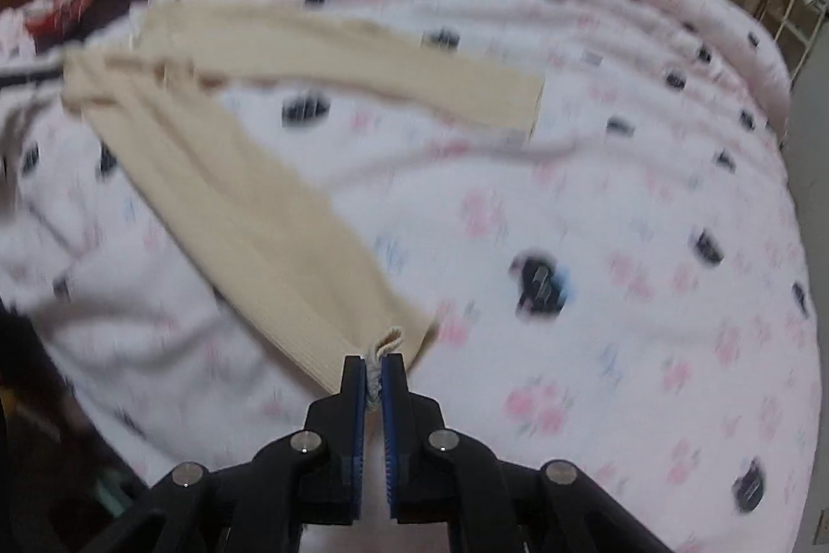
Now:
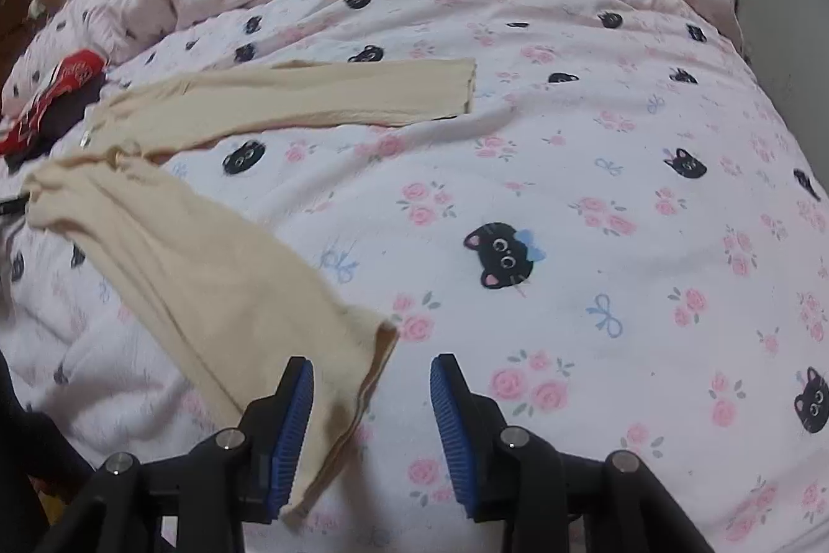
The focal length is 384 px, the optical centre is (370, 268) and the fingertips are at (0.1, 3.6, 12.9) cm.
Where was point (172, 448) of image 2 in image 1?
[175, 388]
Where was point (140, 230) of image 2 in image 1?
[181, 158]
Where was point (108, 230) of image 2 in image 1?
[145, 147]
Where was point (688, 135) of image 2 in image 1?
[715, 221]
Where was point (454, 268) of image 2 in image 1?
[496, 286]
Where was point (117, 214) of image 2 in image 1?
[157, 133]
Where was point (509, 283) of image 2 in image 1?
[540, 313]
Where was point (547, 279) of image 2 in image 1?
[571, 319]
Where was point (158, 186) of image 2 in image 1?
[207, 115]
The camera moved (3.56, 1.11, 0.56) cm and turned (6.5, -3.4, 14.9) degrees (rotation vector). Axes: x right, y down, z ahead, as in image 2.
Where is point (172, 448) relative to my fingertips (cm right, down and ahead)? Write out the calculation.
Same point in image 1: (175, 388)
Lens distortion: too large to triangulate
Depth by eye ≈ 18.2 cm
Right of the camera ≈ -11.4 cm
Down from the camera ≈ 10.4 cm
From the fingertips = (right, down, depth) − fingertips = (-11.4, 10.4, 18.2) − (0.1, 3.6, 12.9) = (-11.5, 6.8, 5.3) cm
Between the fingers? no
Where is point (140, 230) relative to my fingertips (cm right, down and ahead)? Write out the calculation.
Same point in image 1: (181, 158)
Lens distortion: too large to triangulate
Depth by eye ≈ 22.1 cm
Right of the camera ≈ -15.4 cm
Down from the camera ≈ -2.5 cm
From the fingertips = (right, down, depth) − fingertips = (-15.4, -2.5, 22.1) − (0.1, 3.6, 12.9) = (-15.5, -6.1, 9.2) cm
Between the fingers? no
